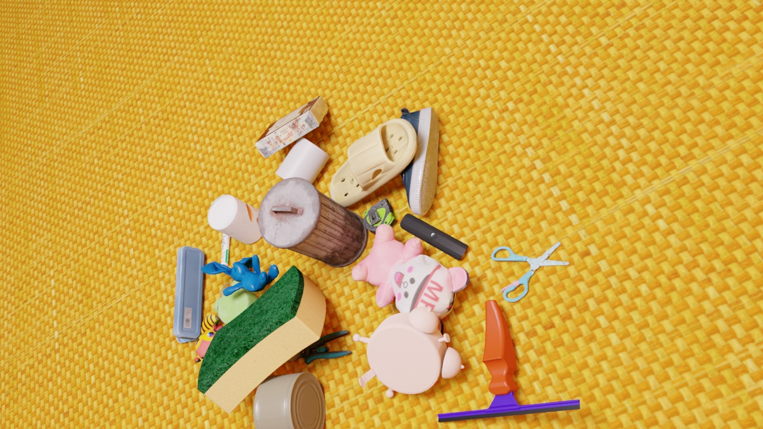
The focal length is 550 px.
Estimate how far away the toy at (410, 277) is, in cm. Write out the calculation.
Edges: (364, 258), (449, 313)
Actual size across the line of sight ~ 18.4 cm
Apparent size = sqrt((449 - 364)**2 + (313 - 258)**2) = 101 px
Distance from the camera = focal length * actual size / apparent size = 550 * 18.4 / 101 = 100.2 cm
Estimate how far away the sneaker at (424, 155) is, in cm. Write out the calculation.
Edges: (421, 109), (422, 215)
Actual size across the line of sight ~ 20.9 cm
Apparent size = sqrt((422 - 421)**2 + (215 - 109)**2) = 106 px
Distance from the camera = focal length * actual size / apparent size = 550 * 20.9 / 106 = 108.4 cm
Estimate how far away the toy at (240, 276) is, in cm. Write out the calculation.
Edges: (201, 267), (278, 272)
Actual size across the line of sight ~ 15.9 cm
Apparent size = sqrt((278 - 201)**2 + (272 - 267)**2) = 77 px
Distance from the camera = focal length * actual size / apparent size = 550 * 15.9 / 77 = 113.6 cm
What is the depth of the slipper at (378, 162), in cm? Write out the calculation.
Edges: (329, 190), (416, 131)
Actual size across the line of sight ~ 20.5 cm
Apparent size = sqrt((416 - 329)**2 + (190 - 131)**2) = 105 px
Distance from the camera = focal length * actual size / apparent size = 550 * 20.5 / 105 = 107.4 cm
